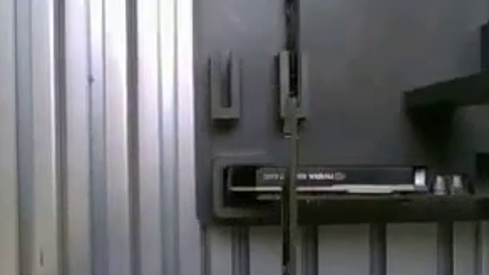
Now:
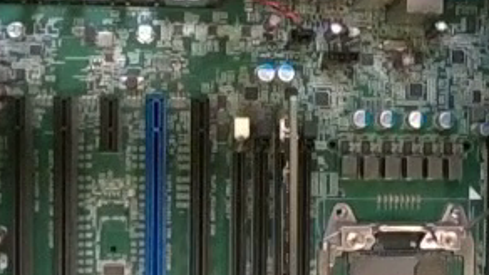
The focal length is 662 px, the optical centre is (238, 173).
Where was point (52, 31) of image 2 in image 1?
out of view
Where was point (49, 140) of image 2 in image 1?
out of view
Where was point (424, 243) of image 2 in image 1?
out of view
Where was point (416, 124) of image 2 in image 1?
out of view
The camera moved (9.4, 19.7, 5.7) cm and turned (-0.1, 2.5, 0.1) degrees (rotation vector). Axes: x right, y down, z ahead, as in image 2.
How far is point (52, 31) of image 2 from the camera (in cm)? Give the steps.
Same point in image 1: out of view, so can't triangulate
Depth by eye ~ 30.1 cm
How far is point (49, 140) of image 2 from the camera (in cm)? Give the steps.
Same point in image 1: out of view, so can't triangulate
Depth by eye ~ 30.1 cm
